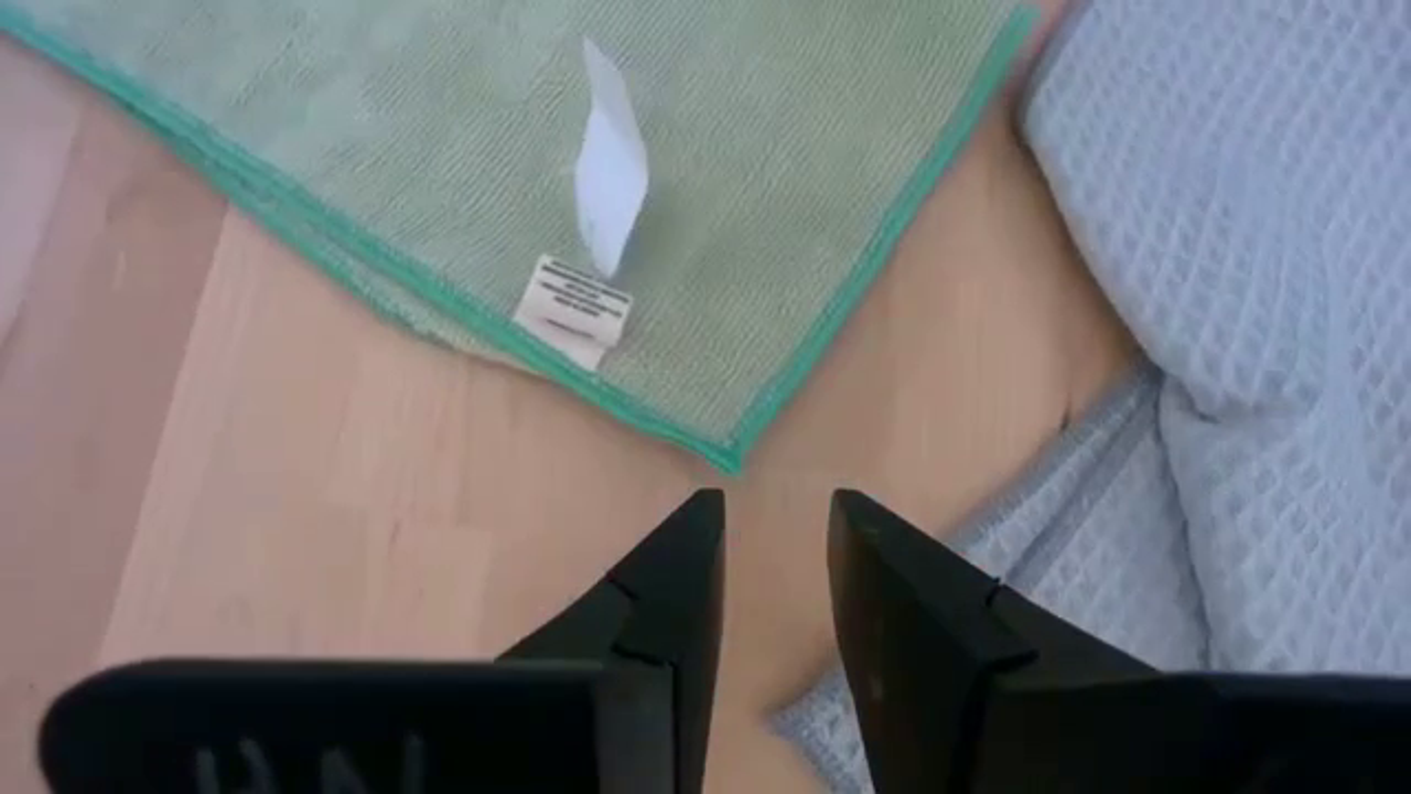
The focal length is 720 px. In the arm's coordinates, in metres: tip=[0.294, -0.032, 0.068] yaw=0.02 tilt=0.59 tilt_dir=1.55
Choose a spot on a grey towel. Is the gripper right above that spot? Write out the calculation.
Grey towel: pixel (1257, 265)
Where the gripper would land: (746, 549)
Gap right in the image ~ 0.128 m
Gap up in the image ~ 0.067 m
Image right, in the arm's axes = (cos(yaw), sin(yaw)) = (cos(0.02), sin(0.02)) = (1.000, 0.020)
Image up, in the arm's axes = (-sin(yaw), cos(yaw)) = (-0.020, 1.000)
Move = gap right * image right + gap up * image up = 0.128 * (1.000, 0.020) + 0.067 * (-0.020, 1.000) = (0.127, 0.070) m
New position = tip + move = (0.294, -0.032) + (0.127, 0.070) = (0.421, 0.038) m
Distance to move = sqrt(0.127**2 + 0.070**2) = 0.145 m
Lined up (within 0.02 m)? 0.145 >= 0.02, so no
